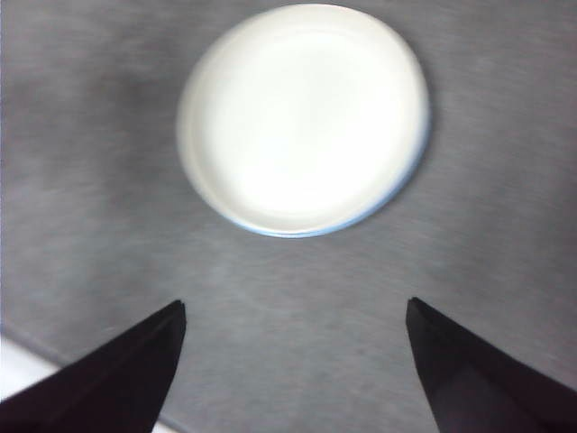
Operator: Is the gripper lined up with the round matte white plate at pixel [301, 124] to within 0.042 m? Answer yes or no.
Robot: yes
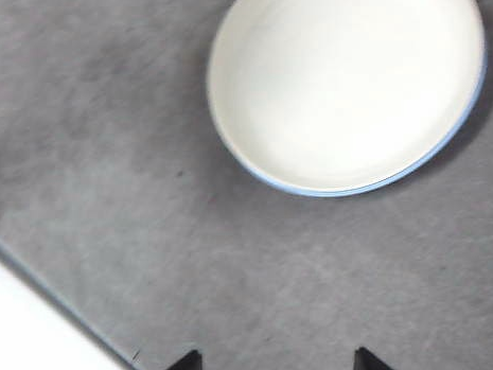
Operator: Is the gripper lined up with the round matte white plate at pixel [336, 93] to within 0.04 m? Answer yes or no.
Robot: no
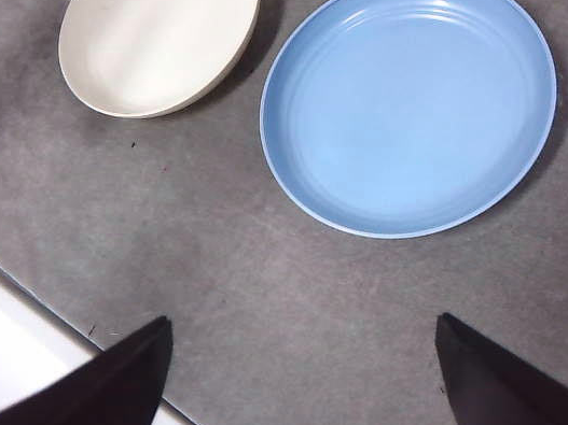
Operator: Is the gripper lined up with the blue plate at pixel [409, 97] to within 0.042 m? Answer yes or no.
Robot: no
